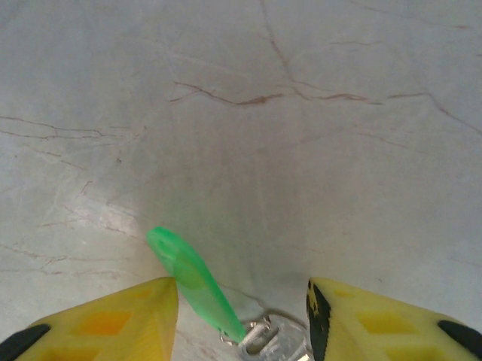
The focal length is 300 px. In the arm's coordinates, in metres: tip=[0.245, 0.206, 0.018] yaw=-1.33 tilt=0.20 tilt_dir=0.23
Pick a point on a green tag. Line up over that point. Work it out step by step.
Green tag: pixel (192, 282)
Spot straight below the gripper: (242, 281)
Error right in the image ≈ -0.016 m
Error up in the image ≈ 0.002 m
Image right, in the arm's axes = (cos(yaw), sin(yaw)) = (cos(-1.33), sin(-1.33)) = (0.238, -0.971)
Image up, in the arm's axes = (-sin(yaw), cos(yaw)) = (0.971, 0.238)
Move = error right * image right + error up * image up = -0.016 * (0.238, -0.971) + 0.002 * (0.971, 0.238) = (-0.002, 0.016) m
Target = tip + move = (0.245, 0.206) + (-0.002, 0.016) = (0.243, 0.222) m
Distance to move = sqrt((-0.002)^2 + 0.016^2) = 0.016 m
Lined up already (within 0.02 m)? 0.016 < 0.02, so yes
